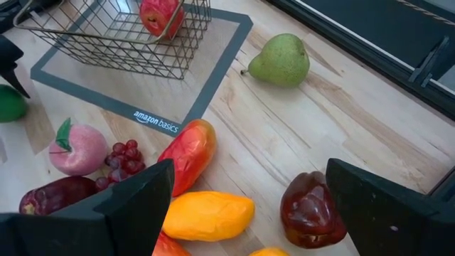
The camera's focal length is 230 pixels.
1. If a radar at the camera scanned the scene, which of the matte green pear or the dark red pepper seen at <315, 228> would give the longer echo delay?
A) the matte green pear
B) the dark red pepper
A
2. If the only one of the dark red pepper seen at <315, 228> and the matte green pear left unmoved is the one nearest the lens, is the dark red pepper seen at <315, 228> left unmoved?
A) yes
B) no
A
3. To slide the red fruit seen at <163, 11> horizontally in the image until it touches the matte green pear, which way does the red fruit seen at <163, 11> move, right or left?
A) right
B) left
A
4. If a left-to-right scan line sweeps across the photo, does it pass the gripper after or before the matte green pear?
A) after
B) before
B
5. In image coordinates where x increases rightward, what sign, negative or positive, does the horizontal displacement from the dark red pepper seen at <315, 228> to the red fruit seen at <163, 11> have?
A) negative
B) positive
A
